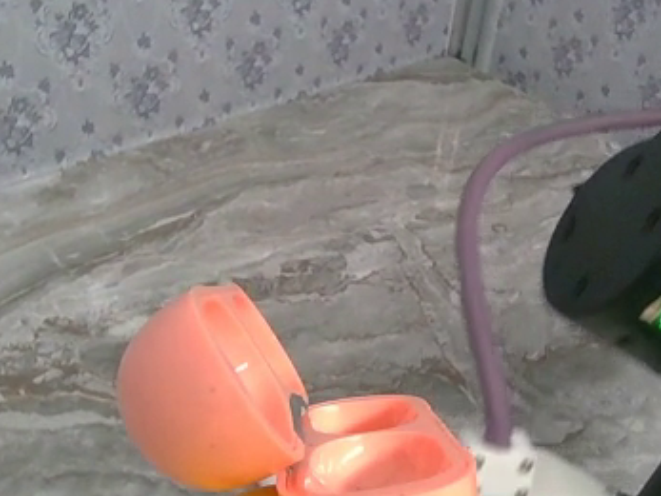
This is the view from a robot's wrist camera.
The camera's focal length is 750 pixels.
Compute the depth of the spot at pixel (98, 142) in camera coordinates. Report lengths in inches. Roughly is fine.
26 inches.

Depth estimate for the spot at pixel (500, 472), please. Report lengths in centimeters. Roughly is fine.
21 centimeters.

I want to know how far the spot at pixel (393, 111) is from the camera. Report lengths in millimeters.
762 millimeters.

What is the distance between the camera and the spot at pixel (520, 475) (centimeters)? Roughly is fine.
21 centimeters.

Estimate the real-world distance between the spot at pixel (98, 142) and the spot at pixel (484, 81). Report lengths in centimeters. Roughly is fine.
42 centimeters.

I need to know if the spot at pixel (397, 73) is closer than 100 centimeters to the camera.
Yep.

